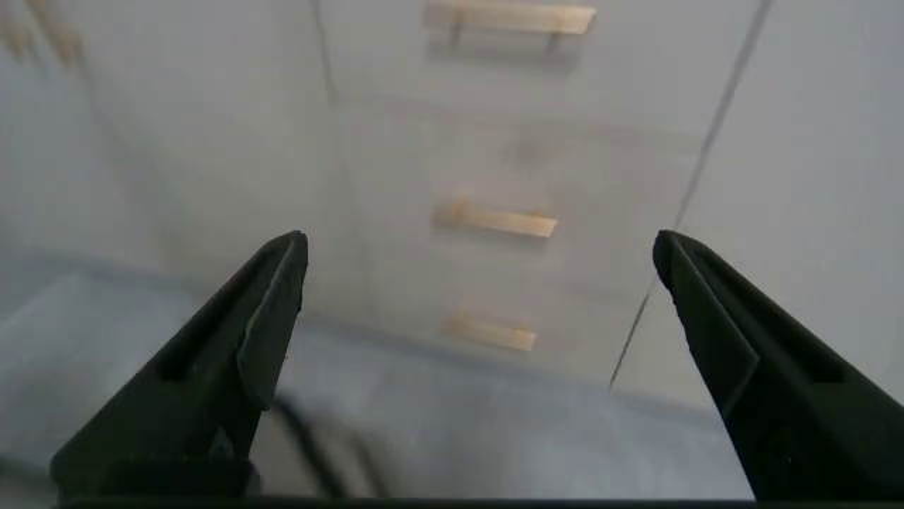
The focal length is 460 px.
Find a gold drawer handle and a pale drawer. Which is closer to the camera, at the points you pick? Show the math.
Gold drawer handle: at (485, 218), depth: about 54.3 cm
Pale drawer: at (636, 75), depth: about 38.8 cm
Compare the depths: 38.8 < 54.3
Closer: pale drawer
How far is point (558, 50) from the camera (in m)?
0.391
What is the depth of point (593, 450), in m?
0.708
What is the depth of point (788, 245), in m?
0.458
